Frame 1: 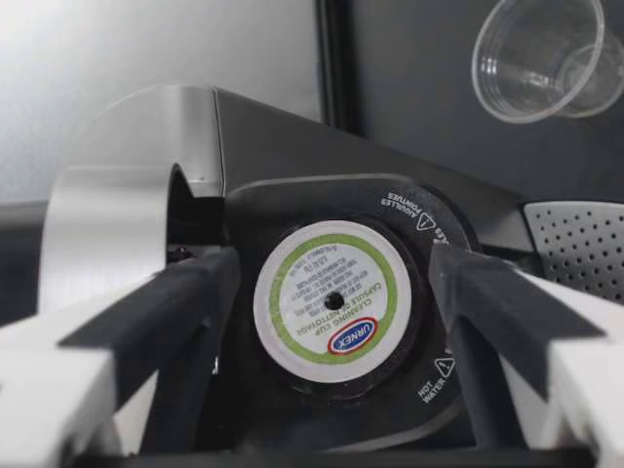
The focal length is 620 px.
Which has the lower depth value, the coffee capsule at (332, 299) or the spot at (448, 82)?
The coffee capsule at (332, 299).
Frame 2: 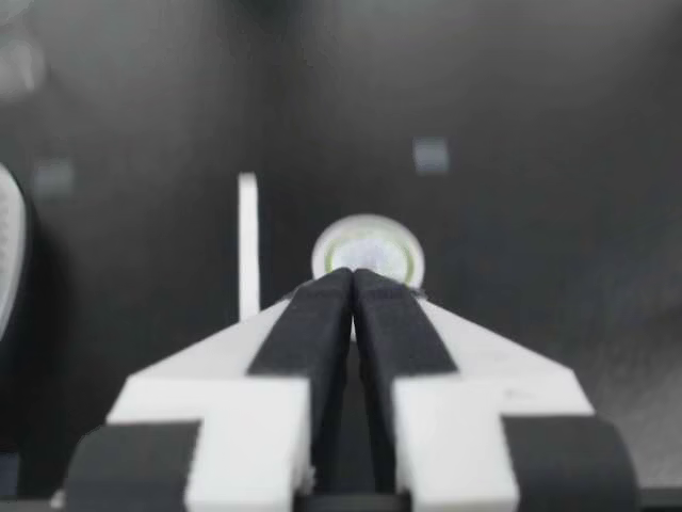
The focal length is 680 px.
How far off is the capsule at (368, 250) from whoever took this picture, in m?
Around 0.350 m.
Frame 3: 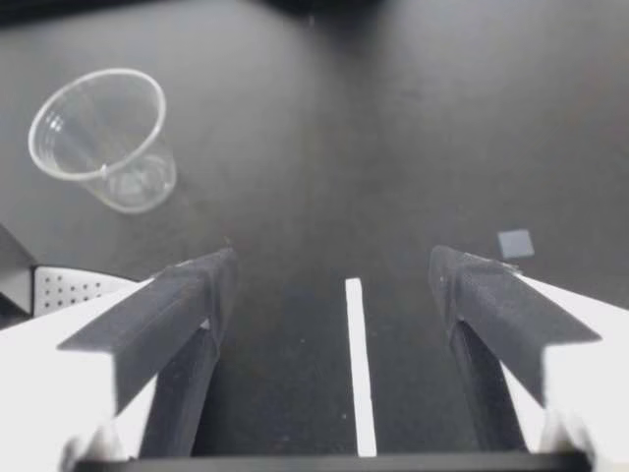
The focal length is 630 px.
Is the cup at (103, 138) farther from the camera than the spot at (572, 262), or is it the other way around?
The cup at (103, 138).
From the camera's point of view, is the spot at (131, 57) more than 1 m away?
No.
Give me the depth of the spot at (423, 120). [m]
Around 0.454 m.
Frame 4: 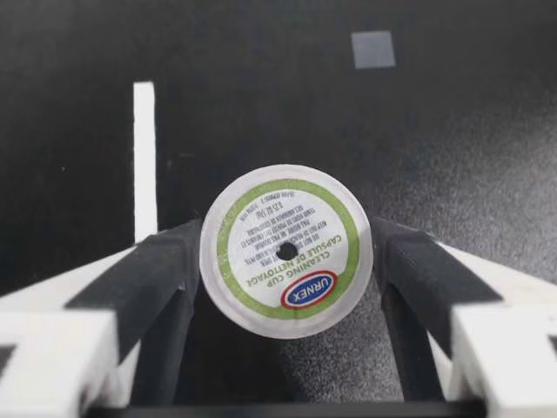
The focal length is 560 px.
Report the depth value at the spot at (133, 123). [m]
Around 0.240 m.
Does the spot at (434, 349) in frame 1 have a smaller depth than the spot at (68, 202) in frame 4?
Yes.
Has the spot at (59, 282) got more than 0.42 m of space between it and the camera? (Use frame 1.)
No.
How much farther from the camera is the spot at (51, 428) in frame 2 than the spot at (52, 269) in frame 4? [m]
0.076 m.
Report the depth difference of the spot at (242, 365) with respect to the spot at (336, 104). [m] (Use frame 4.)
Around -0.032 m.
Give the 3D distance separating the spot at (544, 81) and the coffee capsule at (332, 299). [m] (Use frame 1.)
Around 0.320 m.
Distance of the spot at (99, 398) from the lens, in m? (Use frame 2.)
Around 0.306 m.
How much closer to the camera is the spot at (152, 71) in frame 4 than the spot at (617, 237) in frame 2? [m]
0.113 m.
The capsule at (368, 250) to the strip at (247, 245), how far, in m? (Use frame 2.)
Around 0.062 m.
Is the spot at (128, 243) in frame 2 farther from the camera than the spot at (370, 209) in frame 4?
Yes.
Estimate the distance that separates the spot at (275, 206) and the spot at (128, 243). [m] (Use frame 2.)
Around 0.078 m.
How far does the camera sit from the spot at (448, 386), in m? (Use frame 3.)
Around 0.355 m.
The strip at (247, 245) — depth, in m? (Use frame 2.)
Around 0.352 m.
